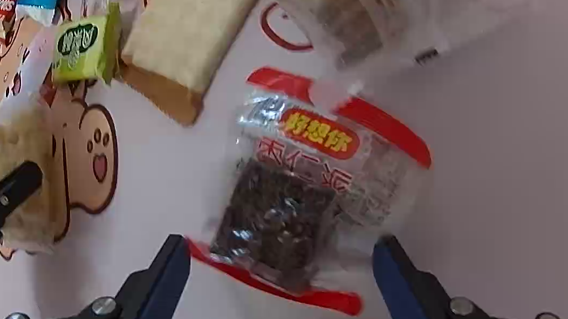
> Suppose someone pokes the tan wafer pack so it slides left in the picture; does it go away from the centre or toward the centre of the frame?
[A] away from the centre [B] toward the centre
A
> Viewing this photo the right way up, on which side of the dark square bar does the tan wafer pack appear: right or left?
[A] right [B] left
B
